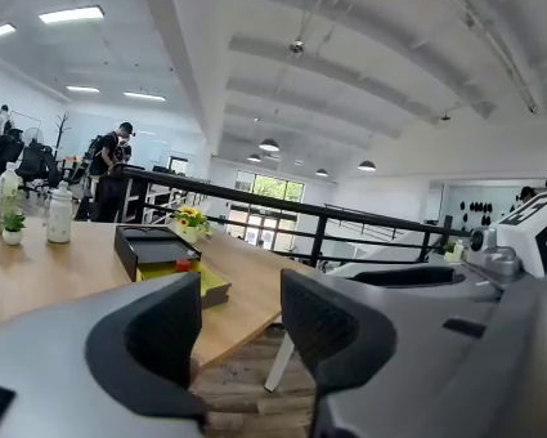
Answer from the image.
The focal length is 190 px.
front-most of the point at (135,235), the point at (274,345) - The point at (135,235)
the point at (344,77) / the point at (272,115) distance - 2.4 m
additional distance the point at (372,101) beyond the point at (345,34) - 1.8 m
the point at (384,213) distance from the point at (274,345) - 5.7 m
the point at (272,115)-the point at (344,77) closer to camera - The point at (344,77)
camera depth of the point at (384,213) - 5.8 m
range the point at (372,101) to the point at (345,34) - 2.2 m
